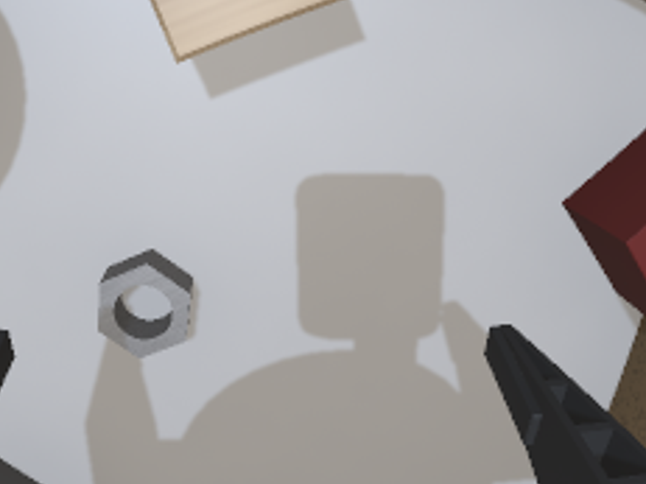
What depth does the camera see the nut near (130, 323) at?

In camera coordinates, the nut near (130, 323) has a depth of 7.6 inches.

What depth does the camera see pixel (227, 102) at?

In camera coordinates, pixel (227, 102) has a depth of 7.2 inches.

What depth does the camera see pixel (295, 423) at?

In camera coordinates, pixel (295, 423) has a depth of 8.6 inches.

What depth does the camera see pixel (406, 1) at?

In camera coordinates, pixel (406, 1) has a depth of 7.1 inches.

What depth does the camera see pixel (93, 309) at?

In camera coordinates, pixel (93, 309) has a depth of 7.8 inches.

